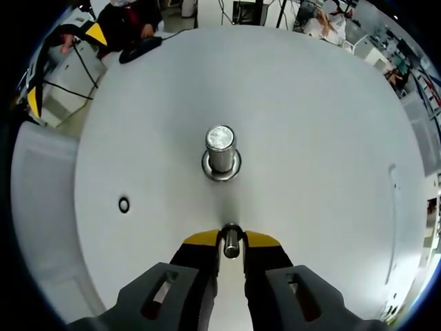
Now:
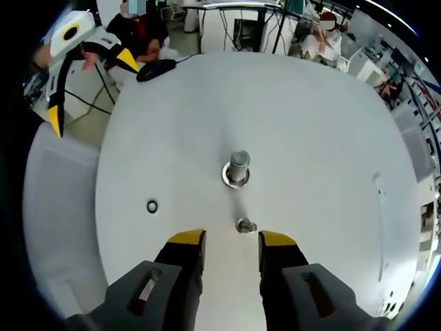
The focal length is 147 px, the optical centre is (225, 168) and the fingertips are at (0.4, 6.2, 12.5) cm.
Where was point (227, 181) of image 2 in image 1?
[210, 173]
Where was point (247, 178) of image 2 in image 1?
[237, 169]
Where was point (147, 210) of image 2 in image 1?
[119, 209]
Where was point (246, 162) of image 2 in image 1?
[227, 146]
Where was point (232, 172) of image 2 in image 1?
[214, 160]
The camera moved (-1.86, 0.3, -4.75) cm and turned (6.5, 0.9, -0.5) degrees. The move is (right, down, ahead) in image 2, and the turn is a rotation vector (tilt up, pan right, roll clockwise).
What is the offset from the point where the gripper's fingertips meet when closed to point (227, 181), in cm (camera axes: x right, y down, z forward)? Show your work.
Same point in image 1: (210, 173)
Lens distortion: small
With the camera's turn undone = (210, 173) rotated by (-6.5, -0.9, 0.5) degrees = (207, 190)
Parallax in x = 207 - 227 = -20 px
Pixels from centre = 207 - 225 = -18 px
Depth = (focal length * move right - pixels from centre * move ahead) / parallax = (147 * (-1.86) - (-18) * (-4.75)) / (-20) = (-273.42 - 85.5) / (-20) = -358.92 / (-20) = 17.9 cm
Right of the camera = (x - centre x) * depth / focal length = (227 - 225) * 17.9 / 147 = 0.2 cm
Down from the camera = (y - centre y) * depth / focal length = (181 - 168) * 17.9 / 147 = 1.6 cm
Offset = (right, down, depth) - fingertips = (0.2, 1.6, 17.9) - (0.4, 6.2, 12.5) = (-0.2, -4.6, 5.4) cm
Would the fingertips close on that exact spot? no
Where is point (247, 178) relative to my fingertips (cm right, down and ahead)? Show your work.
Same point in image 1: (237, 169)
Lens distortion: small
With the camera's turn undone = (237, 169) rotated by (-6.5, -0.9, 0.5) degrees = (235, 186)
Parallax in x = 235 - 247 = -12 px
Pixels from centre = 235 - 225 = 10 px
Depth = (focal length * move right - pixels from centre * move ahead) / parallax = (147 * (-1.86) - 10 * (-4.75)) / (-12) = (-273.42 - (-47.5)) / (-12) = -225.92 / (-12) = 18.8 cm
Right of the camera = (x - centre x) * depth / focal length = (247 - 225) * 18.8 / 147 = 2.8 cm
Down from the camera = (y - centre y) * depth / focal length = (178 - 168) * 18.8 / 147 = 1.3 cm
Offset = (right, down, depth) - fingertips = (2.8, 1.3, 18.8) - (0.4, 6.2, 12.5) = (2.4, -4.9, 6.3) cm
Would the fingertips close on that exact spot? no
